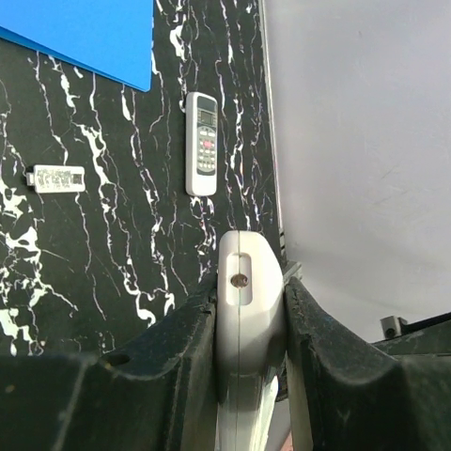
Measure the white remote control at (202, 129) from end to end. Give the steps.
Real span ≈ 13.4 cm
Edge pixels: (202, 93), (202, 195)
Span in the image = 195 - 93 = 102 px
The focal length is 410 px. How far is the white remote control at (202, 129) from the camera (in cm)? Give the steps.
Distance from the camera = focal length × real span / span in the image = 410 × 13.4 / 102 = 53.9 cm
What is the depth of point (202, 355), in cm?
8.9
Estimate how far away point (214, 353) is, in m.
0.110
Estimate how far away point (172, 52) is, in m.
0.498
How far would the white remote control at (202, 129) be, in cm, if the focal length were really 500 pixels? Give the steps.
Distance from the camera = focal length × real span / span in the image = 500 × 13.4 / 102 = 65.7 cm
